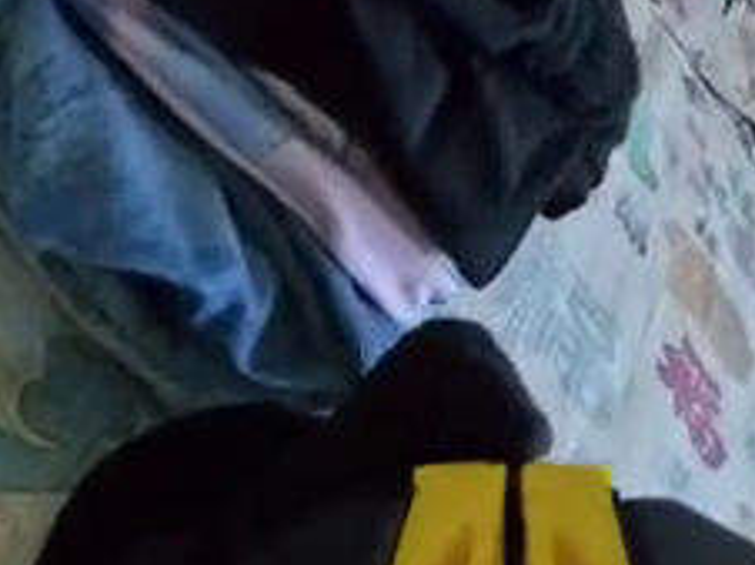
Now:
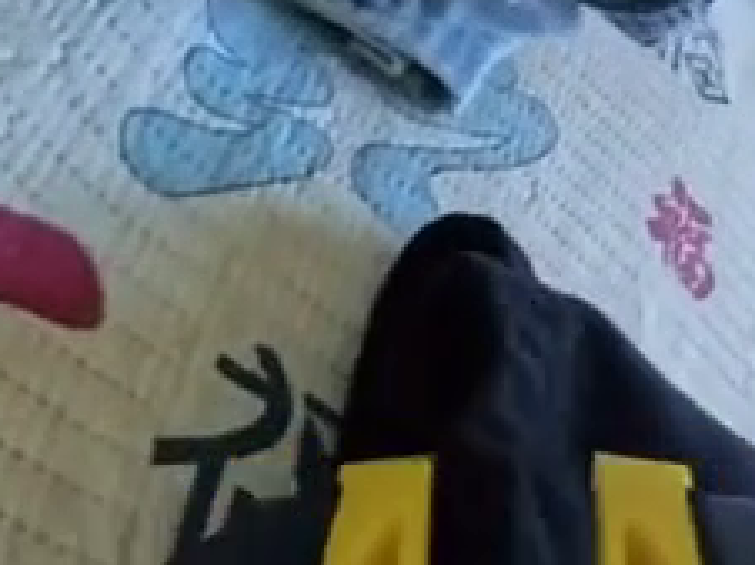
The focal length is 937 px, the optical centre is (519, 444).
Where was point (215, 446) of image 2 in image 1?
out of view
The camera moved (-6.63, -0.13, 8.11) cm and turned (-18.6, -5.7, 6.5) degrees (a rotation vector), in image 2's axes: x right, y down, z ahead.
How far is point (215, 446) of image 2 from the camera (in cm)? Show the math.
Match in image 1: out of view, so can't triangulate
Depth ≈ 19.3 cm
